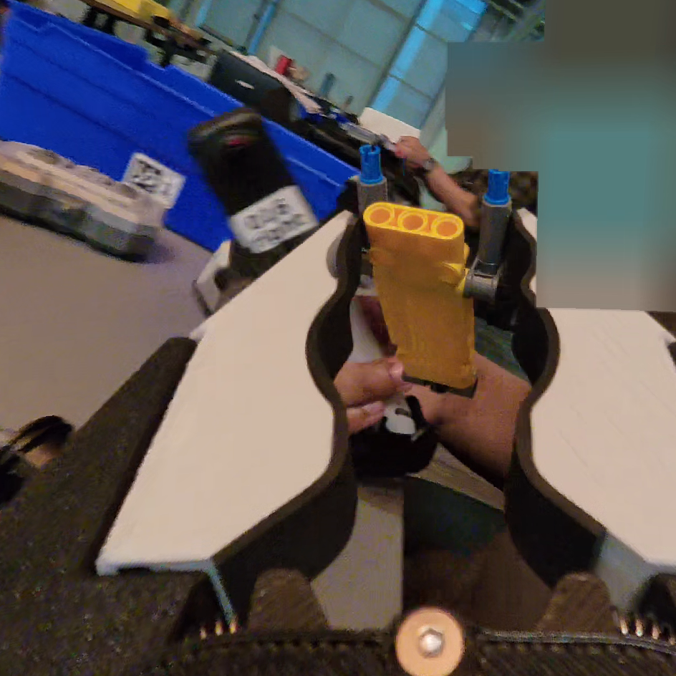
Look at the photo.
Judging by eye, the spot at column 97, row 491 is 7.8 cm from the camera.
The camera depth at the spot at column 431, row 218 is 12.9 cm.
Of the spot at column 185, row 591 and the spot at column 129, row 272, the one nearer the lens is the spot at column 185, row 591.
Seen from the camera, the spot at column 127, row 448 lies at a depth of 8.3 cm.
The photo places the spot at column 3, row 227 at a depth of 37.5 cm.
Seen from the camera, the spot at column 225, row 429 lies at a depth of 8.3 cm.
